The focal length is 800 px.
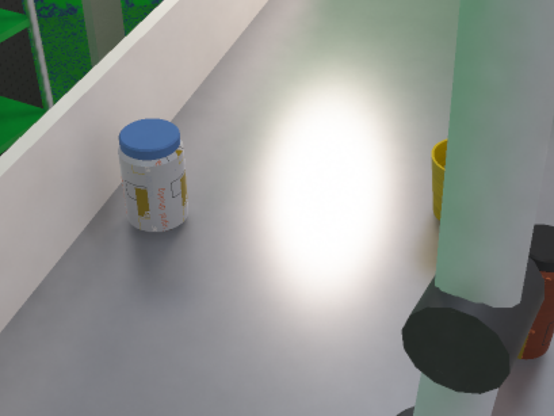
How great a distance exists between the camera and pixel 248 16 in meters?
1.427

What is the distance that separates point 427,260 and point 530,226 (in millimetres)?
419

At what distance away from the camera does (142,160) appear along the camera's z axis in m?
0.906

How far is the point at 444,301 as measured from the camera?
0.547 m

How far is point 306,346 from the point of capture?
2.707 ft

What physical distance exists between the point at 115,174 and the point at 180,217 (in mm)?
124

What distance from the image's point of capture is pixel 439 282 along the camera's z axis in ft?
1.841

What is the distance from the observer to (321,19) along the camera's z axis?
145.3cm

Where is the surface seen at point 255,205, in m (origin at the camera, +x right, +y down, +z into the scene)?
(-0.028, -0.003, 1.016)

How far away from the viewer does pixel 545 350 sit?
809mm

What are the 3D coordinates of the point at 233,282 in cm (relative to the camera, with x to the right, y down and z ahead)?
(-4.9, 8.4, 90.1)

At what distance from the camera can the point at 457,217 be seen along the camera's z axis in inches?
20.31

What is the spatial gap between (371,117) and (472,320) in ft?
2.247

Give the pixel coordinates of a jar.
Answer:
[153,175]
